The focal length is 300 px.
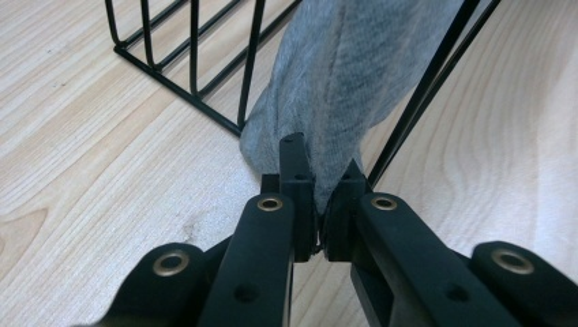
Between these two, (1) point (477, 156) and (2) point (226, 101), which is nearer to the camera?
(1) point (477, 156)

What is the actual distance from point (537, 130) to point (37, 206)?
9.25 inches

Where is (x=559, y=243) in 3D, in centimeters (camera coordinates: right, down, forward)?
(10.7, 3.1, 11.6)

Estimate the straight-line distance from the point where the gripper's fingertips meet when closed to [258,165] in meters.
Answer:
0.031

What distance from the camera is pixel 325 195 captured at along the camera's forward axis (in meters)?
0.086

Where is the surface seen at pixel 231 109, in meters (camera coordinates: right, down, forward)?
(-0.030, -0.028, 0.154)

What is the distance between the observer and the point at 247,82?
5.31 inches

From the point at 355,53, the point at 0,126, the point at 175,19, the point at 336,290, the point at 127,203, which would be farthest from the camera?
the point at 175,19

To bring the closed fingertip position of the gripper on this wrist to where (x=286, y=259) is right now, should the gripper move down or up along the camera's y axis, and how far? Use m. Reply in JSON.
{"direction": "down", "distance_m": 0.017}

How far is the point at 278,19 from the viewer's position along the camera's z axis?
181 millimetres

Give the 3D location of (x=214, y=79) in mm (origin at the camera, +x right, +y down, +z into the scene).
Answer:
(-41, -46, 161)

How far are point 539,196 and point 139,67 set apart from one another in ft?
0.679

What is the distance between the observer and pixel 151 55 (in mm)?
161

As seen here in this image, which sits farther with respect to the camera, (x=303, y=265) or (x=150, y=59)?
(x=150, y=59)

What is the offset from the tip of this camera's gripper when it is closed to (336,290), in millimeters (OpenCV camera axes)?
(8, 47, 2)

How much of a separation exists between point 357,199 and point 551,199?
0.102 metres

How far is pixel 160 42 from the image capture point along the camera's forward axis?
0.580ft

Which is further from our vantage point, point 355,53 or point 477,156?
point 477,156

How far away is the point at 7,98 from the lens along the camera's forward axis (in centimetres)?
16.2

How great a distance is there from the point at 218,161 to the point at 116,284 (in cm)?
6.5

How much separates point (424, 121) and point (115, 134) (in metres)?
0.154

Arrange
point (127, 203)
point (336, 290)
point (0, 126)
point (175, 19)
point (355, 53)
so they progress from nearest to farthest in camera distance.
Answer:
point (355, 53), point (336, 290), point (127, 203), point (0, 126), point (175, 19)

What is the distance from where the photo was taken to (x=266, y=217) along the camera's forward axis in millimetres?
71

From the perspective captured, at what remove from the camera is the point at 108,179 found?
140 millimetres

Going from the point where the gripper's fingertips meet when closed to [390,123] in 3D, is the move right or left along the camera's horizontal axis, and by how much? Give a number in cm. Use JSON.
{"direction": "right", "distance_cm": 3.9}

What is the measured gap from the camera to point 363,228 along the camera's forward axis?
0.244 feet

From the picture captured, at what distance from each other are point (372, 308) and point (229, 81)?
133 mm
